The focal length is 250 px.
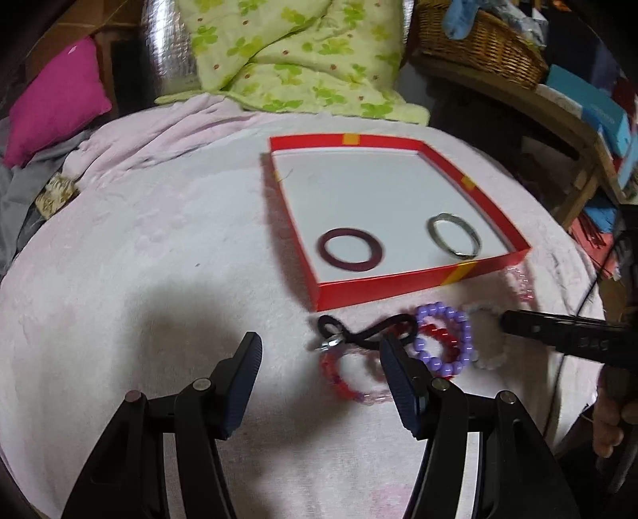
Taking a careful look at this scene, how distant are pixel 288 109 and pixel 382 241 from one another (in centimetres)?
52.2

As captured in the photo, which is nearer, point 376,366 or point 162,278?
point 376,366

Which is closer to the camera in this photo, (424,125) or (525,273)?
(525,273)

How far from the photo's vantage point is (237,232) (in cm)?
22.4

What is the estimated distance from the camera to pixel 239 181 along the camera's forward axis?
0.919 ft

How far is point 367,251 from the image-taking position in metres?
0.206

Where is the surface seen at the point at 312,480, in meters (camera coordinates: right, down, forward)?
(-0.004, 0.121, 0.106)

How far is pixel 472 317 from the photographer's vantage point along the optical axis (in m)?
0.178

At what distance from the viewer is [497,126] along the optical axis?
660 millimetres

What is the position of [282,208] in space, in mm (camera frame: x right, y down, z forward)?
(-39, -68, 250)

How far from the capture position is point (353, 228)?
0.734 ft

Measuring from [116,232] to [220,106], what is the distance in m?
0.383

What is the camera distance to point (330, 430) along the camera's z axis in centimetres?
12.6

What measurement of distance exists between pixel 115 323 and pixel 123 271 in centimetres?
5.8

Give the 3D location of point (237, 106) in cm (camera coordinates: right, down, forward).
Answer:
(-20.0, -41.4, 48.0)

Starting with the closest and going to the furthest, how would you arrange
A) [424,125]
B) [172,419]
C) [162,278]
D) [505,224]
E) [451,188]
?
[172,419] < [162,278] < [505,224] < [451,188] < [424,125]

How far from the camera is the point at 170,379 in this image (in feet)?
0.435

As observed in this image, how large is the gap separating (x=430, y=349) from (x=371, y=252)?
0.094 meters

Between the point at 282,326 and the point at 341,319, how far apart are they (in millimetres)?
42

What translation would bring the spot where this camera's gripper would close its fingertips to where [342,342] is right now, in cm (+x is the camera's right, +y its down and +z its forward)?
(1.6, 1.1, 2.8)

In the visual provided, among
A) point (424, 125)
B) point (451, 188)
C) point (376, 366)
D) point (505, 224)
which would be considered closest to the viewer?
point (376, 366)

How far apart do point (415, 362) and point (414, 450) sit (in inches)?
3.40

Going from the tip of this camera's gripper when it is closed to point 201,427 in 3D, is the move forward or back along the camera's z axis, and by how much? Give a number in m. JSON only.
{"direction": "back", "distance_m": 0.076}

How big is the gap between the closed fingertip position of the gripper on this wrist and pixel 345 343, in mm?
36

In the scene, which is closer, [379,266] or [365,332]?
[365,332]

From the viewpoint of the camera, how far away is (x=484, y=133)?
0.750 m

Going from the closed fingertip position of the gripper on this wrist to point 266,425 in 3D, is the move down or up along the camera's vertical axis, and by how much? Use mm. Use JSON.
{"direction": "down", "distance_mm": 57}
